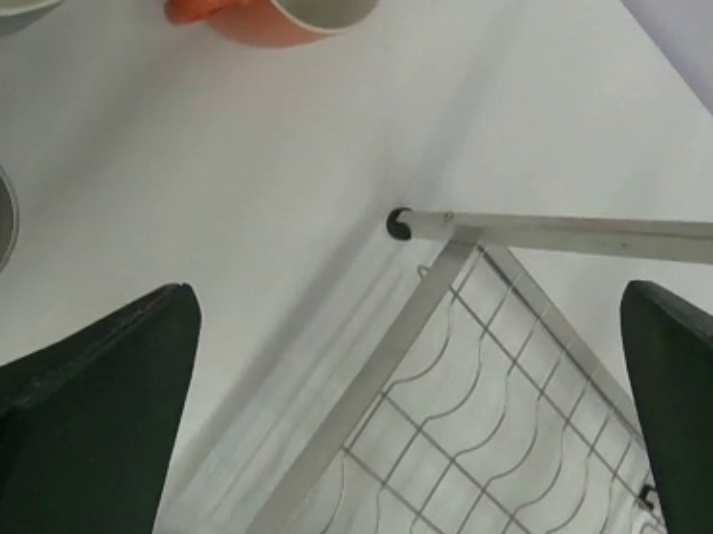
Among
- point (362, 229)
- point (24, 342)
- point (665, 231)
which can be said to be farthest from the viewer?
point (362, 229)

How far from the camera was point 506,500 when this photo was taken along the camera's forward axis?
54.2cm

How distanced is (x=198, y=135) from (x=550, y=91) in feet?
1.002

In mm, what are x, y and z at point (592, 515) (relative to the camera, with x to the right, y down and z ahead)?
(186, 194, 593)

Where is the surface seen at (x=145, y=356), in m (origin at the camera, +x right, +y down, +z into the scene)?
(-0.034, 0.014, 0.125)

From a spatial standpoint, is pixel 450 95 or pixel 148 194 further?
pixel 450 95

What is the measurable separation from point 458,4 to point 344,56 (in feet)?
0.367

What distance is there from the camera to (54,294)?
417 mm

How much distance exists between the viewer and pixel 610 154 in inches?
25.58

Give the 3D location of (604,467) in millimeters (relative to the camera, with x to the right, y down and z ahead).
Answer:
(197, 158, 597)

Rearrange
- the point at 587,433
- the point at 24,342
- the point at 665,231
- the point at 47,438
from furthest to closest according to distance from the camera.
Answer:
the point at 587,433 → the point at 24,342 → the point at 665,231 → the point at 47,438

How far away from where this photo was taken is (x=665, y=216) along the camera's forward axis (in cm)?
69.7

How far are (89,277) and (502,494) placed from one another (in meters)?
0.317

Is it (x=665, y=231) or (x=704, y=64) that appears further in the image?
(x=704, y=64)

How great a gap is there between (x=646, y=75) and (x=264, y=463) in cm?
48.0

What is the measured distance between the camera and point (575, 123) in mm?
623

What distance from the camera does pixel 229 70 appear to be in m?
0.459

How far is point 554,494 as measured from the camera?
56.7 cm

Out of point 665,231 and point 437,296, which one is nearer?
point 665,231

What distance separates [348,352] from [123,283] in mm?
159

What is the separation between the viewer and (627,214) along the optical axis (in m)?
0.667

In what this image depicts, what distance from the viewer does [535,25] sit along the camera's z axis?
23.37 inches

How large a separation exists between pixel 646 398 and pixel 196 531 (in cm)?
39.1
